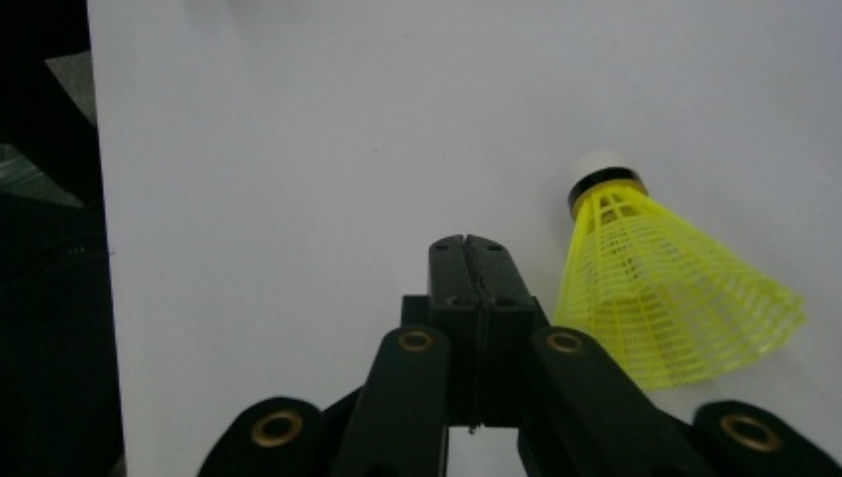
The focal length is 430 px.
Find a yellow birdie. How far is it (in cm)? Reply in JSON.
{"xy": [664, 299], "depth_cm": 14.9}
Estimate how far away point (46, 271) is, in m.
0.240
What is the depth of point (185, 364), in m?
0.170
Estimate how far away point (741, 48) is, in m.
0.194
